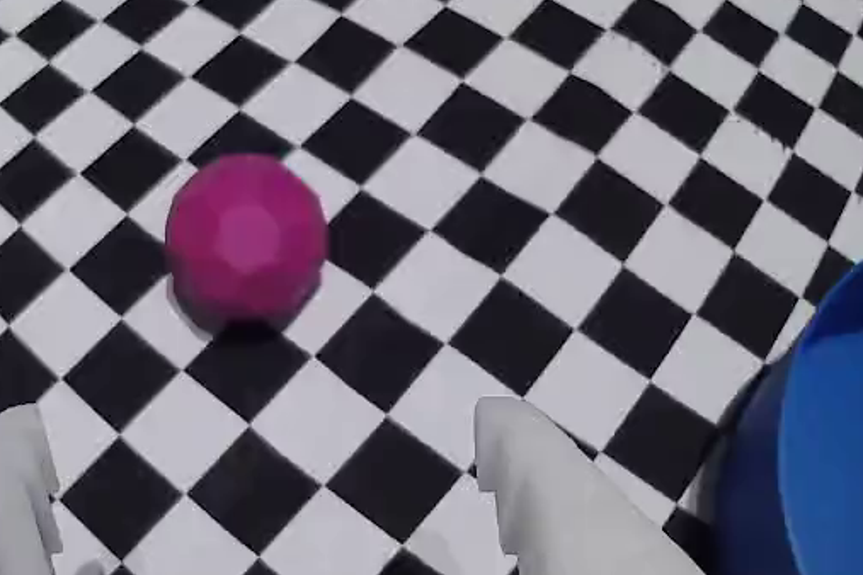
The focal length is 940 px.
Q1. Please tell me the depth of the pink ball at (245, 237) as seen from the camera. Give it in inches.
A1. 7.0

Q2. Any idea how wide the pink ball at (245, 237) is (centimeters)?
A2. 3.3

